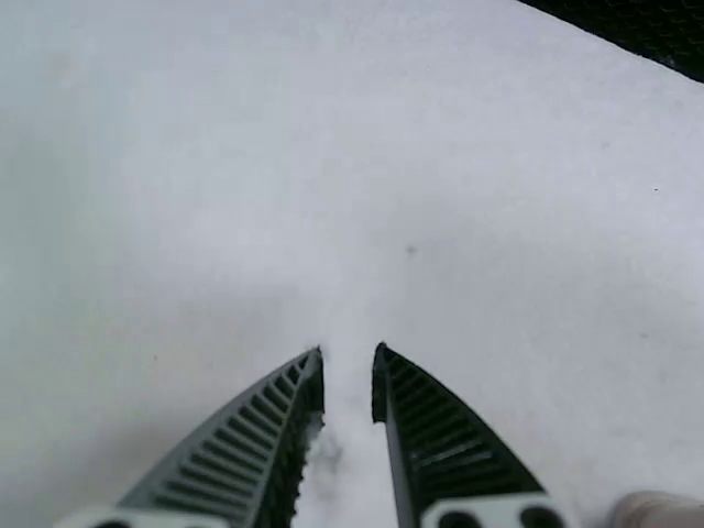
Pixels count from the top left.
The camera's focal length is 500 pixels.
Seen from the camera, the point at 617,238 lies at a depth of 22 cm.
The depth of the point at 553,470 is 17 cm.
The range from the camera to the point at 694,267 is 22 cm.
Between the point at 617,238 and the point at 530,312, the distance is 6 cm.
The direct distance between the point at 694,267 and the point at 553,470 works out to 12 cm.
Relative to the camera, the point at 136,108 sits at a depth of 21 cm.
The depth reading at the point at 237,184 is 20 cm.
